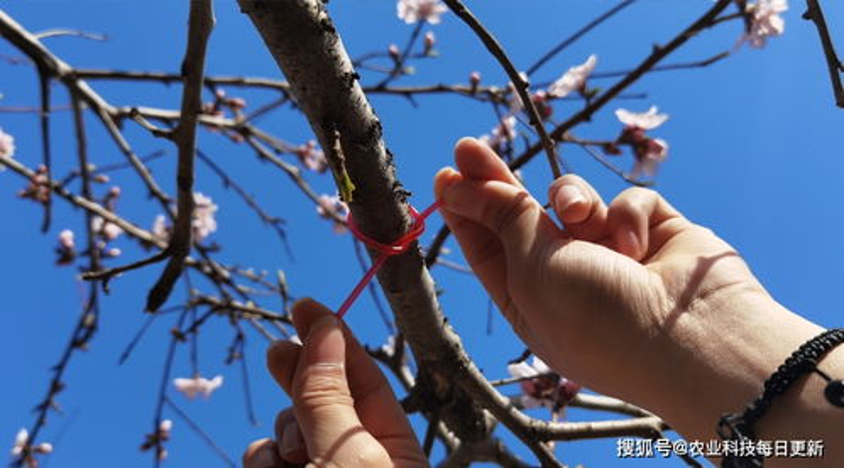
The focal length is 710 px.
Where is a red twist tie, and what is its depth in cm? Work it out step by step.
Location: (384, 249)
Endpoints: (337, 315), (435, 201)
Apparent size = sqrt((435 - 337)**2 + (315 - 201)**2) = 150 px
Real size ~ 5.5 cm
Distance = focal length * real size / apparent size = 710 * 5.5 / 150 = 26.0 cm
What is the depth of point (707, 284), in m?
0.25
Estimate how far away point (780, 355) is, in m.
0.23
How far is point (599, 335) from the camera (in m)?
0.26
